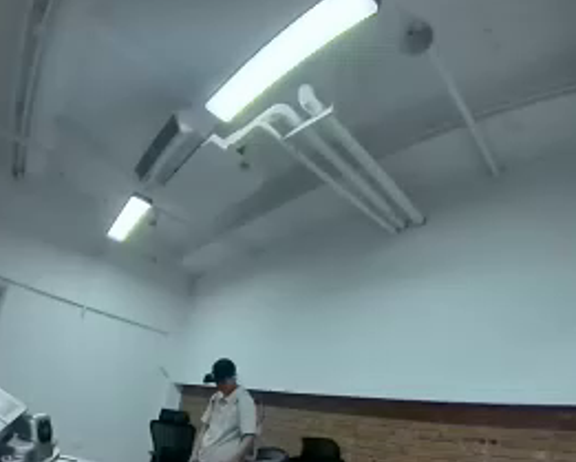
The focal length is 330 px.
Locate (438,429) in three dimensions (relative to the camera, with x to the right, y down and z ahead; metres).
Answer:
(0.849, 1.150, 1.575)

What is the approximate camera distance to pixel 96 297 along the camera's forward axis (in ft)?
14.307

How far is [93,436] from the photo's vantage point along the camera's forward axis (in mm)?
3630

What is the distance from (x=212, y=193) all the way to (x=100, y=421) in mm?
3111

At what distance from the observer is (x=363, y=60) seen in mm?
2040

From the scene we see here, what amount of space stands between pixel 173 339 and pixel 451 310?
4104 mm

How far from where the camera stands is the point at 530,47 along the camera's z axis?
155.0 centimetres

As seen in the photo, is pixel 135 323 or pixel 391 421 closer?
pixel 391 421

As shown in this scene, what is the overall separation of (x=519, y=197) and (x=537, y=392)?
127.1 cm

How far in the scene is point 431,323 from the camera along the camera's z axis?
75.65 inches

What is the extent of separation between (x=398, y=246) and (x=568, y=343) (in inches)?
56.46

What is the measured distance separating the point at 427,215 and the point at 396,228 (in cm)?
26.4

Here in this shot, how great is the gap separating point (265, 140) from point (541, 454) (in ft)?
9.313

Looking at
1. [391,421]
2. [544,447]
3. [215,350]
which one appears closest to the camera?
[544,447]

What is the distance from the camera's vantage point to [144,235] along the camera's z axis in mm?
4466

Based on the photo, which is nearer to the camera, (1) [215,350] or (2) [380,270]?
(2) [380,270]

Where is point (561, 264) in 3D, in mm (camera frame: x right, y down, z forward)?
(1481, 83, 1455)

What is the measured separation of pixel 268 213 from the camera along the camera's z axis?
3.447 metres

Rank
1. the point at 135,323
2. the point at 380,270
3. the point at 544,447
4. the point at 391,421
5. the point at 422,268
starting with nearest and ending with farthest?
the point at 544,447 < the point at 391,421 < the point at 422,268 < the point at 380,270 < the point at 135,323

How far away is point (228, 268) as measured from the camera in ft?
14.738

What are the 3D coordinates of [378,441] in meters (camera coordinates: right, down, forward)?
(0.541, 1.367, 1.843)

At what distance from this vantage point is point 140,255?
491.2 cm

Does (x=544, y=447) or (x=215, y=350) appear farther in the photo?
(x=215, y=350)
